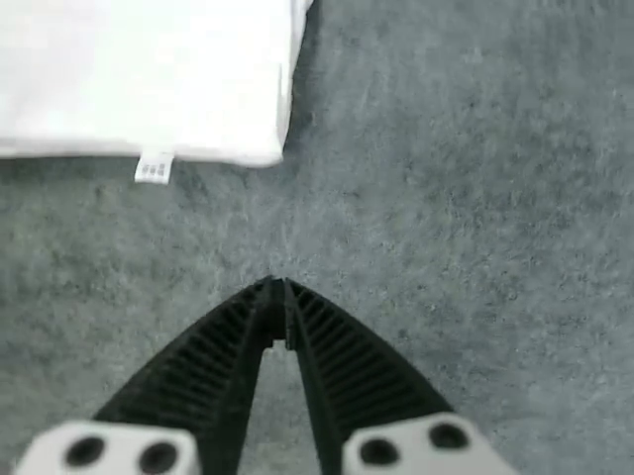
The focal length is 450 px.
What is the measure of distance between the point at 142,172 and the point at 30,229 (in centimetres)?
6.0

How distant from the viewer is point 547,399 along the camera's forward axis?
0.270 meters

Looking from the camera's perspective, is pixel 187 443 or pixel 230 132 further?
pixel 230 132

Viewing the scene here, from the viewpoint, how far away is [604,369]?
27.1 centimetres

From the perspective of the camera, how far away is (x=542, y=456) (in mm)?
277

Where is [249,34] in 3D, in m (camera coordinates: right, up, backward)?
(-0.029, 0.092, -0.210)

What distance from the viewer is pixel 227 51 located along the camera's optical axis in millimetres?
211

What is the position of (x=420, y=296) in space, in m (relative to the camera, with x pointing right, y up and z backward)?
(0.060, -0.036, -0.248)

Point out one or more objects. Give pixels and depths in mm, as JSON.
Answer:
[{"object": "small label", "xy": [152, 168], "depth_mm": 214}]

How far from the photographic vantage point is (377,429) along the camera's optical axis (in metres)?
0.077

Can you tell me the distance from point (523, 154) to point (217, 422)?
21.7 centimetres

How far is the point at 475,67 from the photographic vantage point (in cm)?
22.8

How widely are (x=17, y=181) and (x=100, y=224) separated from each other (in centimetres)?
4.2

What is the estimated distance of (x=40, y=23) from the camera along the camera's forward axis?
0.656 ft

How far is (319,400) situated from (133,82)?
0.178 meters

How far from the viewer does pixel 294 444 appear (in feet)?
0.839

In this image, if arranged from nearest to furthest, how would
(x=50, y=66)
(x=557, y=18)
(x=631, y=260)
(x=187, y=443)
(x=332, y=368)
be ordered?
(x=187, y=443)
(x=332, y=368)
(x=50, y=66)
(x=557, y=18)
(x=631, y=260)

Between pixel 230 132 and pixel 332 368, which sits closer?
pixel 332 368
